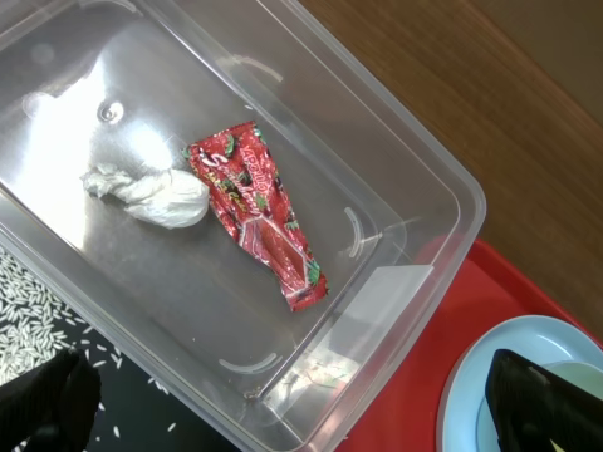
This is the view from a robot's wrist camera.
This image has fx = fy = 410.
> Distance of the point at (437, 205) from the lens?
257 mm
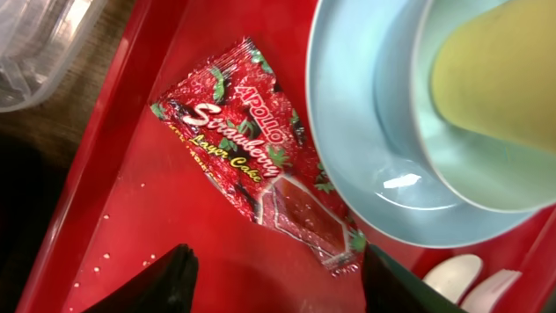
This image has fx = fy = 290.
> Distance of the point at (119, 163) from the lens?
135 mm
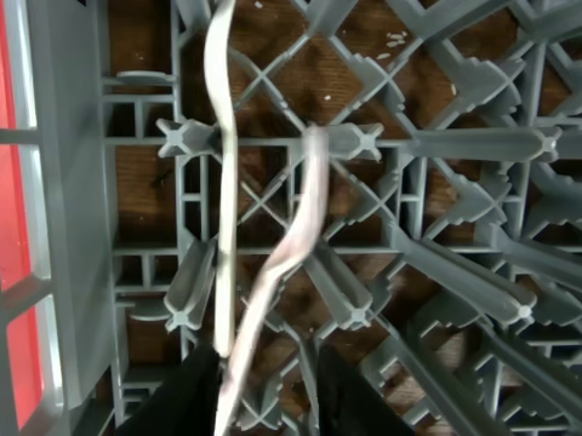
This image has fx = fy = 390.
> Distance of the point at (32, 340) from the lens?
198 mm
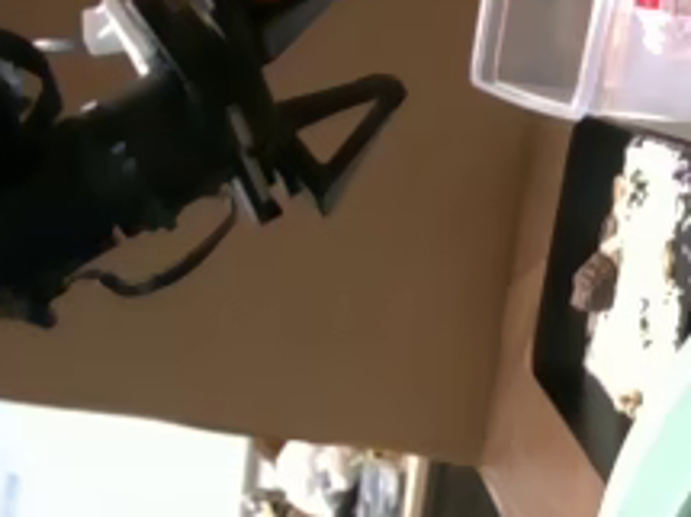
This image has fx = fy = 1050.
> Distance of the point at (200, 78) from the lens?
452 mm
